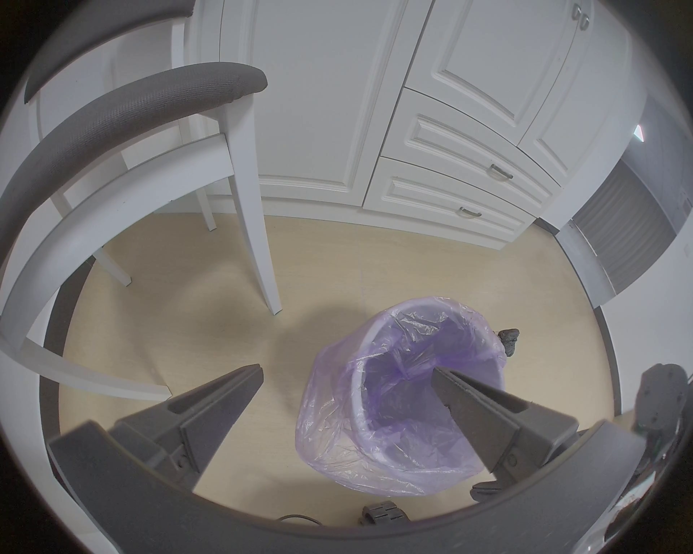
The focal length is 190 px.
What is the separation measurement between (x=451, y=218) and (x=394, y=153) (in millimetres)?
350

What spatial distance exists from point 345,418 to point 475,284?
0.70m

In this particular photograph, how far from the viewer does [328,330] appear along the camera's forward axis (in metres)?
0.44

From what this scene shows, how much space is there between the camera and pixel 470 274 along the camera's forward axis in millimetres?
655

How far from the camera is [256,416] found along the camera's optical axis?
11.98 inches

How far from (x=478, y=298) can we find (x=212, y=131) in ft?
3.19

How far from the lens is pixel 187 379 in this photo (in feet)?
0.99

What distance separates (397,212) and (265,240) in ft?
1.64

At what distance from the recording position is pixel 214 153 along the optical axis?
0.385 feet

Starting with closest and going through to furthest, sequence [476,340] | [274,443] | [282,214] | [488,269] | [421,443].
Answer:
[421,443] → [476,340] → [274,443] → [282,214] → [488,269]

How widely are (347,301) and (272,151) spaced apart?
44.2 centimetres

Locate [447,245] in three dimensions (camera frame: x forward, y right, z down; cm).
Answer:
(71.5, 41.9, -13.4)

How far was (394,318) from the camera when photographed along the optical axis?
0.23 meters

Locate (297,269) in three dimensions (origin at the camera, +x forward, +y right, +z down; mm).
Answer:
(514, -135, -24)

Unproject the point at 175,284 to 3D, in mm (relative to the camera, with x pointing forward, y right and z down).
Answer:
(404, -468, 18)

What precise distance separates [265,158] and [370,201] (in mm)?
334

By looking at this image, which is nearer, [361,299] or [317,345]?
[317,345]

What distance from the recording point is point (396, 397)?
0.860 feet

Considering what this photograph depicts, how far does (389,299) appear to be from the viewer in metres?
0.52

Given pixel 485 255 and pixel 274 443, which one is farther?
pixel 485 255

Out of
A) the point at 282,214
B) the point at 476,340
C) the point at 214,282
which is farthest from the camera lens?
the point at 282,214

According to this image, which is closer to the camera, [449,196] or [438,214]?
[449,196]

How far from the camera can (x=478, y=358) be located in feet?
0.74
